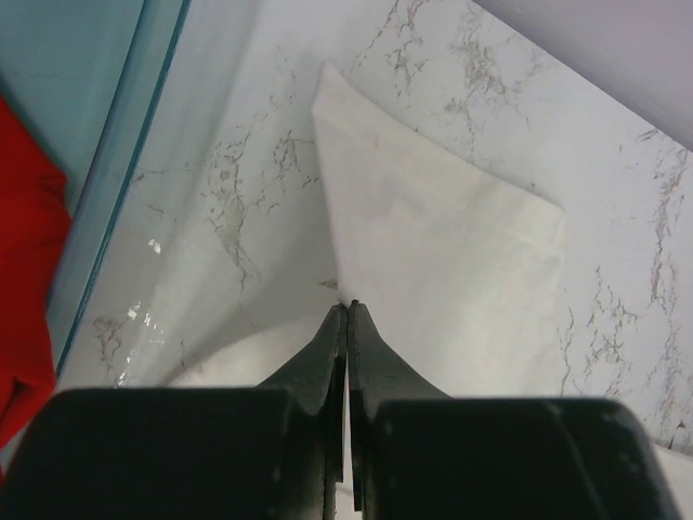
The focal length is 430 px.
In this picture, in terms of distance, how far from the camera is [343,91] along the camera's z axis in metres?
0.216

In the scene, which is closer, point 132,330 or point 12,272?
point 12,272

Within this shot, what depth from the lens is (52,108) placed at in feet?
0.604

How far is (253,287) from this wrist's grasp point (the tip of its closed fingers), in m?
0.086

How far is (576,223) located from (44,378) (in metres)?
0.277

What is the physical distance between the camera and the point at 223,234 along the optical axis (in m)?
0.212

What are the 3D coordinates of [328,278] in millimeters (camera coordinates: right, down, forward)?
(-13, 9, 229)

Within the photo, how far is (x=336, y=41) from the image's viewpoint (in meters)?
0.212

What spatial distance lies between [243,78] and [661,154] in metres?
0.265

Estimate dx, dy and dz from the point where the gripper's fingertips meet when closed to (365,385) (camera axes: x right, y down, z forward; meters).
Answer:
(0.004, 0.005, -0.069)

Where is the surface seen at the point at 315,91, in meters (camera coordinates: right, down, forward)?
(-0.019, -0.086, 0.213)

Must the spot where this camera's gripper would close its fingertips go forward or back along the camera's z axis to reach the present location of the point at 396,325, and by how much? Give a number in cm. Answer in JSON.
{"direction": "forward", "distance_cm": 9.2}

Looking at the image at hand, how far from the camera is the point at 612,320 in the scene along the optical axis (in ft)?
0.934

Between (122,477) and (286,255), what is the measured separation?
193 mm

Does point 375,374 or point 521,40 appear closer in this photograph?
point 375,374

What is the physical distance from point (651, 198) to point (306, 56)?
0.783 ft

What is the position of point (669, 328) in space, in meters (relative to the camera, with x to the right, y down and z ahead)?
(0.227, 0.048, 0.299)

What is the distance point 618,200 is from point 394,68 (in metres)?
0.170

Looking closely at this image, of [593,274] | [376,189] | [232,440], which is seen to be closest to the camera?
[232,440]

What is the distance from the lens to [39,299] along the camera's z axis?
124 millimetres

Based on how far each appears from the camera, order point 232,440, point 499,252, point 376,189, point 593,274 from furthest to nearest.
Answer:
1. point 593,274
2. point 499,252
3. point 376,189
4. point 232,440

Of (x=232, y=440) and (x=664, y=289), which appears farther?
(x=664, y=289)

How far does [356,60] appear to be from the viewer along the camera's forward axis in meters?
0.216

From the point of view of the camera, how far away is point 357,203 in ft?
0.743

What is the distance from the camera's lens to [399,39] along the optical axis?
220 millimetres

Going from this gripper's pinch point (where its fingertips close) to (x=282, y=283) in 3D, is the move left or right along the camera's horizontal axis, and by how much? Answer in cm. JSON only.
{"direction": "left", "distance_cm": 3.5}

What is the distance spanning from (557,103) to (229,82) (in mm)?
187
